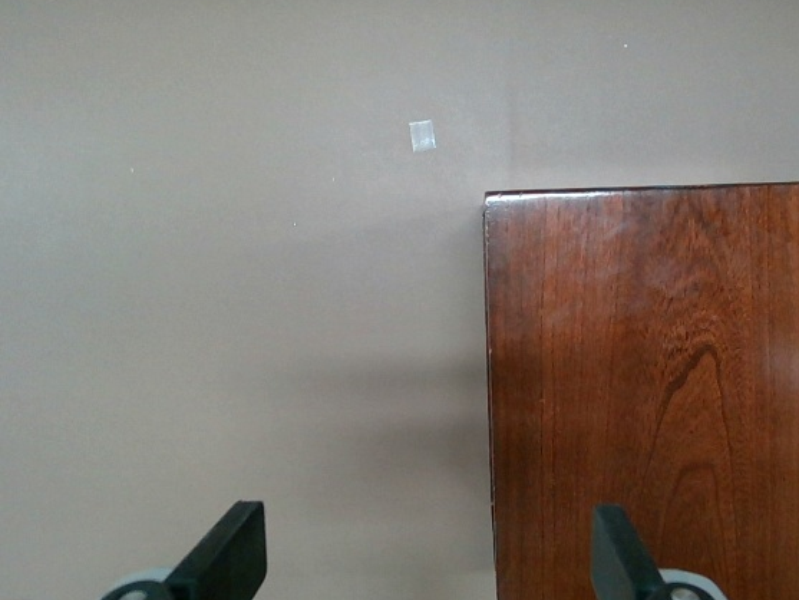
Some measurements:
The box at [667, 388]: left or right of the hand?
Hmm, right.
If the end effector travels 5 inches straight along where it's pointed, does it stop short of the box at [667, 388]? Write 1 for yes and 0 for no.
1
